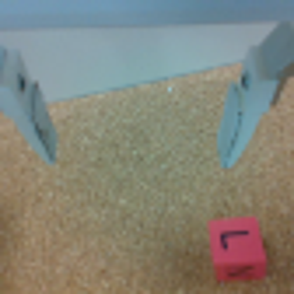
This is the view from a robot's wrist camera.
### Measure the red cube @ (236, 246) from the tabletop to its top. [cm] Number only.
3.6

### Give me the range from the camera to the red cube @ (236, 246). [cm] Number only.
25.7

